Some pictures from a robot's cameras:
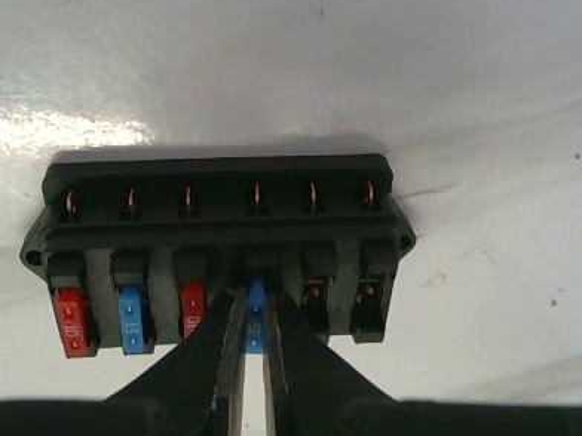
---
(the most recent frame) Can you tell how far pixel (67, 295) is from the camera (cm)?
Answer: 14.4
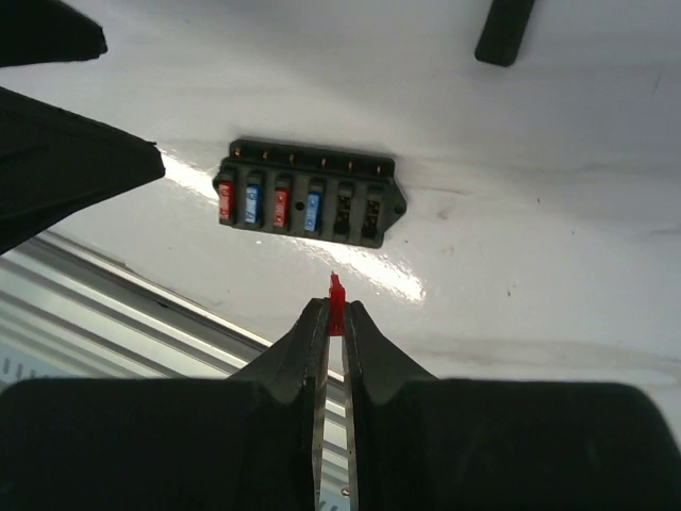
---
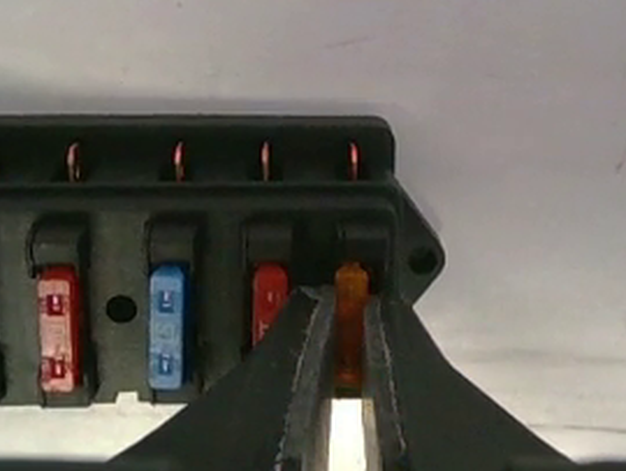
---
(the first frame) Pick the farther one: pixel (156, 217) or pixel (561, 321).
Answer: pixel (561, 321)
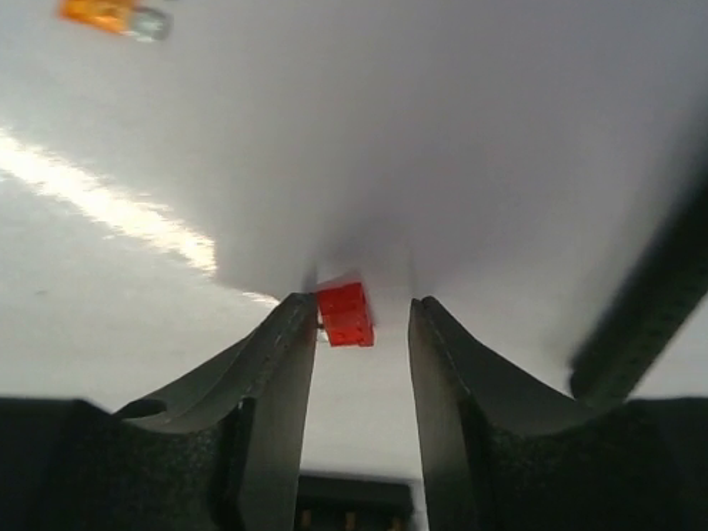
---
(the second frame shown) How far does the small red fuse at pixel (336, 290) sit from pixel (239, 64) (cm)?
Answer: 15.2
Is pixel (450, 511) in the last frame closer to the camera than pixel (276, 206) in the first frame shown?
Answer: yes
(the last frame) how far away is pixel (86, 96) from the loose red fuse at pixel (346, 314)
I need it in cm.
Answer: 8.1
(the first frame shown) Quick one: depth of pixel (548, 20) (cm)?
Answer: 15.1
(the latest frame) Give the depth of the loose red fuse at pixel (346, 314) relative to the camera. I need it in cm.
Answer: 15.2
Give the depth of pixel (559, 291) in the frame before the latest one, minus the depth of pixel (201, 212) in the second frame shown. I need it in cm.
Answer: -7.8
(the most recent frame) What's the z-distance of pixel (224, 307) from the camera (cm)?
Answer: 15.2
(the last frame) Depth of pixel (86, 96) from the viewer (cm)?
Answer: 12.0
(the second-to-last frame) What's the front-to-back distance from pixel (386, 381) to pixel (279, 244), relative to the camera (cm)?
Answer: 5.1
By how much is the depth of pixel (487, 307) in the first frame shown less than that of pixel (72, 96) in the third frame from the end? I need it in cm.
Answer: 3.4
